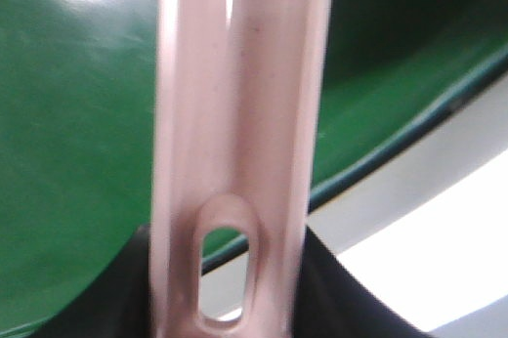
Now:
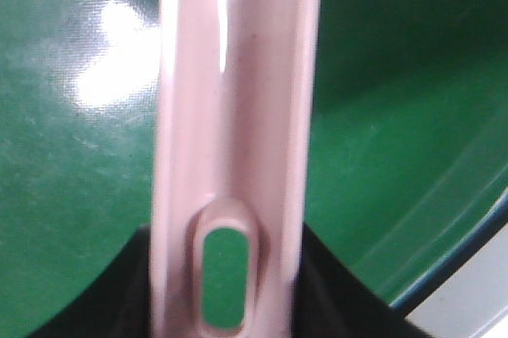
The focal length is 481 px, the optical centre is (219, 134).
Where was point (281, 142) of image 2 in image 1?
moved
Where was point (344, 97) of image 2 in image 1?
out of view
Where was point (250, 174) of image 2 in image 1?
moved
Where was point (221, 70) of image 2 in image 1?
moved
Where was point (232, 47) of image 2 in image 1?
moved
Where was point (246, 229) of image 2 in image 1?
moved
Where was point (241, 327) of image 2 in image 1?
moved
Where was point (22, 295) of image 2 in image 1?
[23, 22]
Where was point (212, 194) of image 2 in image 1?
moved
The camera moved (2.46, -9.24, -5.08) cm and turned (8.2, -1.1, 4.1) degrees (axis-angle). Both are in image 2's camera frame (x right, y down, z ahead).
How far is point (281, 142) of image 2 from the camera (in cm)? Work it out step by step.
Match in image 1: it moved, so can't triangulate
Depth by eye ≈ 10.9 cm
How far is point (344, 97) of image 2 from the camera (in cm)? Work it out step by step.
Match in image 1: out of view, so can't triangulate
Depth by eye ≈ 18.4 cm
